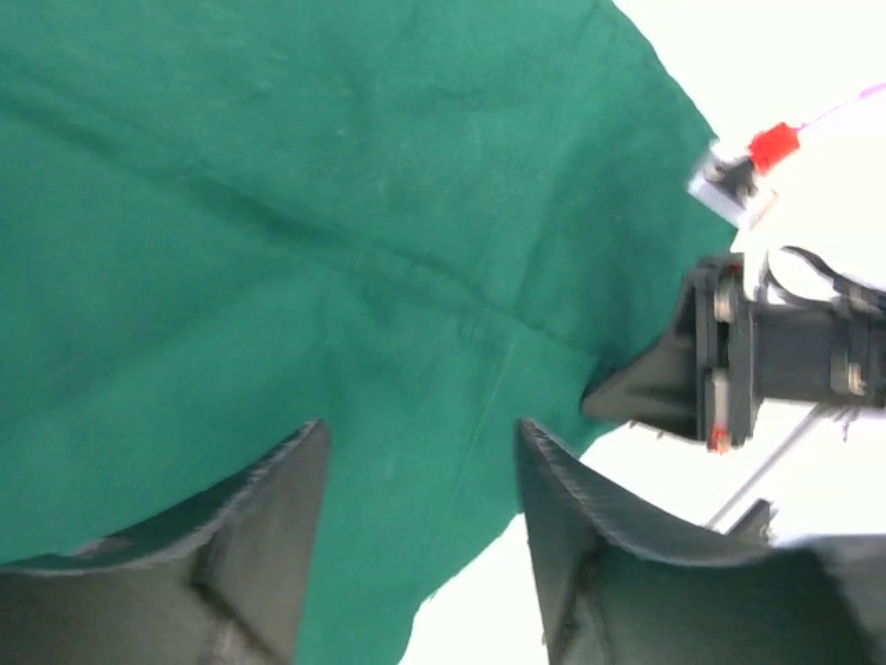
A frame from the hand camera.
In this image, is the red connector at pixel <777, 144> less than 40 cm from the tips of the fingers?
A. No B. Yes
B
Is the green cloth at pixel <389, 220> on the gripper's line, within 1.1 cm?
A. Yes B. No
B
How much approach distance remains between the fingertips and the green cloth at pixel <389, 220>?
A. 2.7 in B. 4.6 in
B
